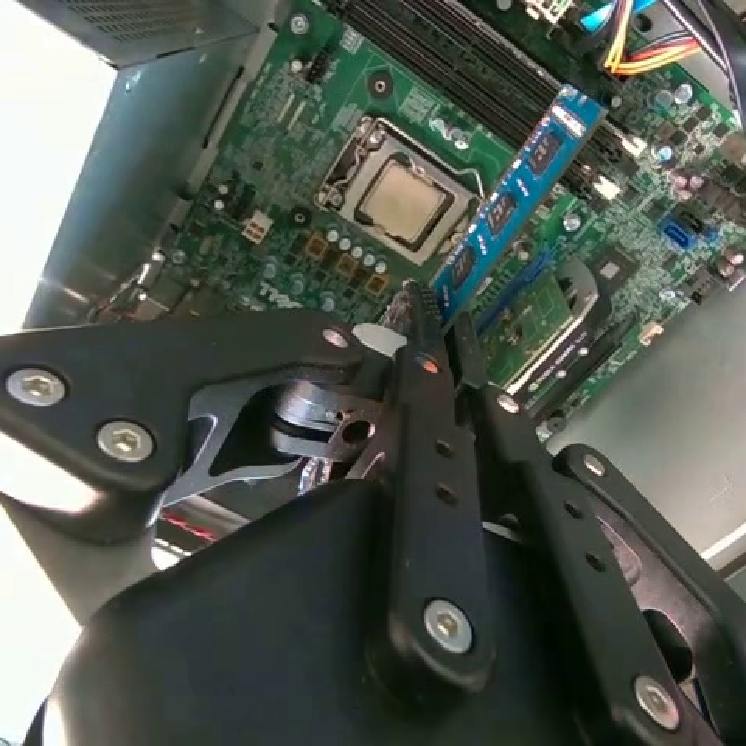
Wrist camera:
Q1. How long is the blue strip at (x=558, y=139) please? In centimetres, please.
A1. 6.0

